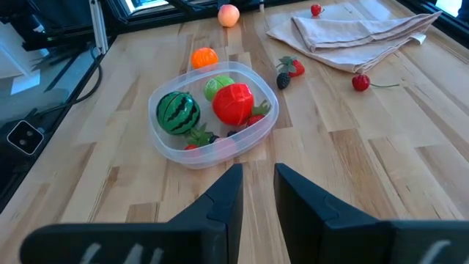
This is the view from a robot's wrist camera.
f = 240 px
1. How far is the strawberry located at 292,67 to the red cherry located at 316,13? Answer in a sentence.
distance from the strawberry located at 292,67 to the red cherry located at 316,13 is roughly 25.6 centimetres
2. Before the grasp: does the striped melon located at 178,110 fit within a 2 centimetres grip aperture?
no
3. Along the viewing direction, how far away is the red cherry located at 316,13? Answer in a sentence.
The red cherry located at 316,13 sits 55.7 centimetres from the camera.
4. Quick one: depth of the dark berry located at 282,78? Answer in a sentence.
The dark berry located at 282,78 has a depth from the camera of 38.5 centimetres.
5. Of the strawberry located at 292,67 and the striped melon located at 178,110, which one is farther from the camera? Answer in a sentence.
Given the striped melon located at 178,110 and the strawberry located at 292,67, the farther one from the lens is the strawberry.
